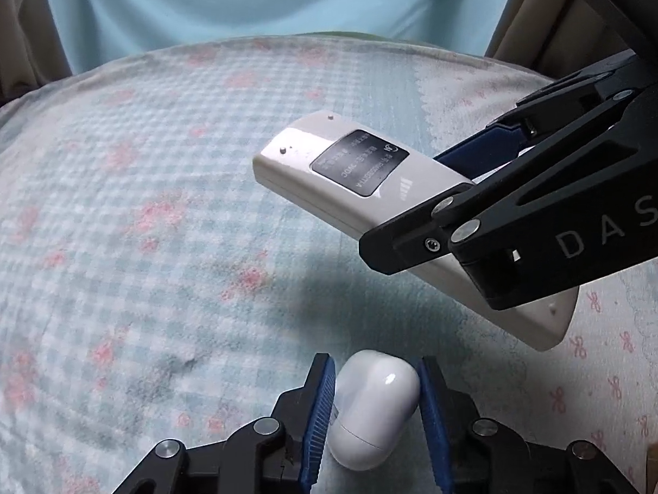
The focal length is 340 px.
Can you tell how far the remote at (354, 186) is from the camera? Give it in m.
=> 0.131
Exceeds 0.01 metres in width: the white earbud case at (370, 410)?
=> yep
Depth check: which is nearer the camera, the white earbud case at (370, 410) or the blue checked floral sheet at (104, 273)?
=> white earbud case
